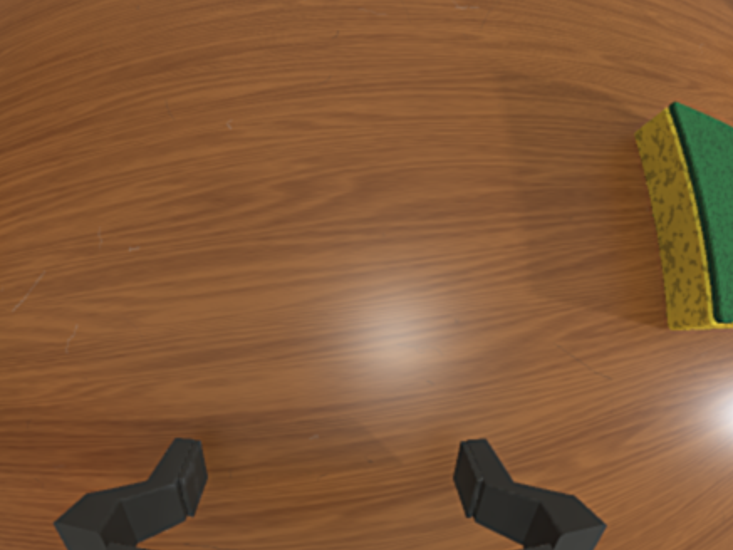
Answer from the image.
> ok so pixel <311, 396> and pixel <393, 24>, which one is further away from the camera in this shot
pixel <393, 24>
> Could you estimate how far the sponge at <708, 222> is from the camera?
146 mm
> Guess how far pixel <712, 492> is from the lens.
159 mm
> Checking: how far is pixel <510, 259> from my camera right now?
167 mm
